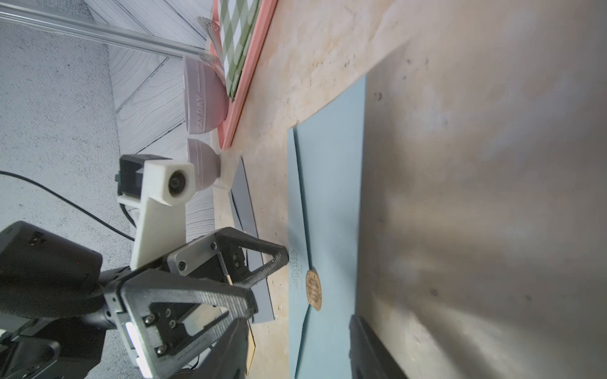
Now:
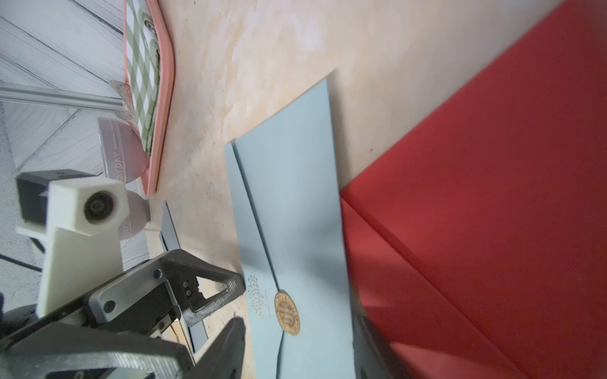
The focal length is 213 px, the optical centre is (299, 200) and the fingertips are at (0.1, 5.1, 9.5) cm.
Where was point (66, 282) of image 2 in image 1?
[152, 243]
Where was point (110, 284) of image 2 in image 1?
[181, 249]
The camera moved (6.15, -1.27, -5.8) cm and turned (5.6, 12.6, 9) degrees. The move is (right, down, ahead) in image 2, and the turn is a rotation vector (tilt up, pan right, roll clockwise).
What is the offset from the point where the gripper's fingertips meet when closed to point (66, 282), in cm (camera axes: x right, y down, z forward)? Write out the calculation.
In image 1: (152, 243)
Lens distortion: small, but non-square pixels can throw off triangulation
Estimated depth ≈ 12.7 cm
Right of the camera ≈ -13.9 cm
Down from the camera ≈ 4.5 cm
From the fingertips = (right, down, depth) - fingertips = (-13.9, 4.5, 12.7) - (0.1, 5.1, 9.5) = (-14.0, -0.6, 3.2) cm
Would the fingertips close on that exact spot? no
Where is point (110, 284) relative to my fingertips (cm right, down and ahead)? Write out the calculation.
In image 1: (181, 249)
Lens distortion: small
Corrected for the turn = (181, 249) rotated by (-5.6, -12.6, -9) degrees = (118, 308)
Shift in y = 308 - 284 = 24 px
Pixels from centre = 308 - 200 = 108 px
Depth = (focal length · move down - pixels from centre · move ahead) / shift = (213 · (-1.27) - 108 · (-5.8)) / 24 = (-270.51 - (-626.4)) / 24 = 355.89 / 24 = 14.8 cm
Right of the camera ≈ -13.1 cm
Down from the camera ≈ 5.4 cm
From the fingertips = (right, down, depth) - fingertips = (-13.1, 5.4, 14.8) - (0.1, 5.1, 9.5) = (-13.2, 0.3, 5.3) cm
Would the fingertips close on that exact spot? no
